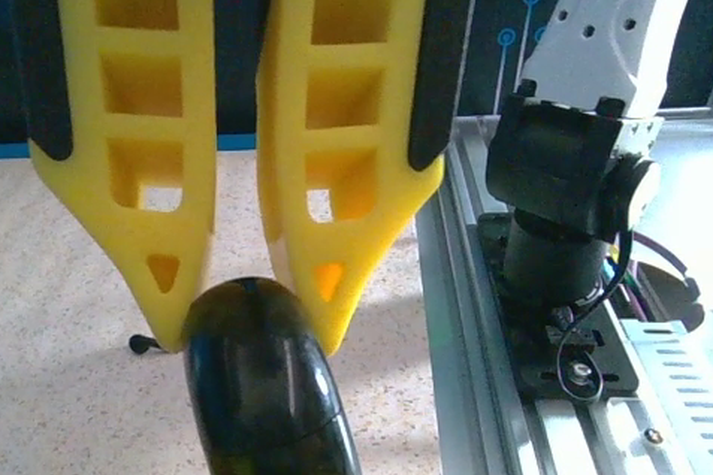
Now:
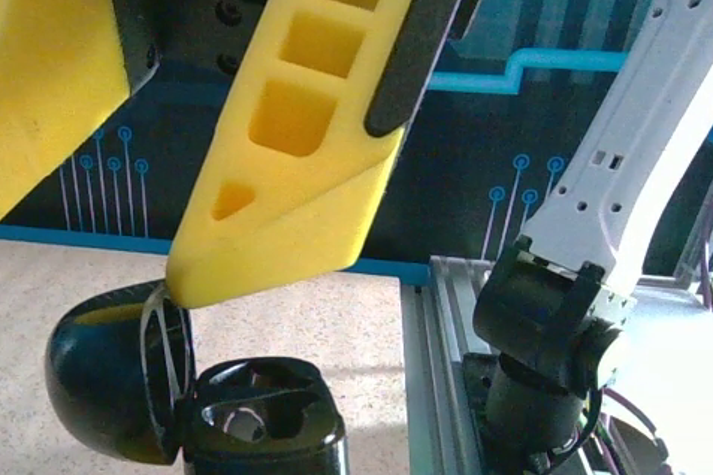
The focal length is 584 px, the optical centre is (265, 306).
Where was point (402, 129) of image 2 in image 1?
moved
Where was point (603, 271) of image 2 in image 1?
[622, 103]
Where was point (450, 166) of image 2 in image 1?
hidden
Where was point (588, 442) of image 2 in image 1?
[614, 292]
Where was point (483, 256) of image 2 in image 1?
[495, 110]
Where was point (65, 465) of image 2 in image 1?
[81, 373]
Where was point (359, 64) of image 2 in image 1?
moved
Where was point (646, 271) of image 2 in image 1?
[672, 102]
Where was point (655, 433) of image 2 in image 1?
[685, 273]
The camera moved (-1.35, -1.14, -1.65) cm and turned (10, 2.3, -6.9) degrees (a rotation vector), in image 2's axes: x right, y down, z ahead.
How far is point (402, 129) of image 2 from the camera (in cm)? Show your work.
Same point in image 1: it moved, so can't triangulate
Depth by eye ≈ 8.0 cm
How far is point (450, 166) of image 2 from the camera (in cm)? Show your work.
Same point in image 1: hidden, so can't triangulate
Depth by eye ≈ 65.8 cm
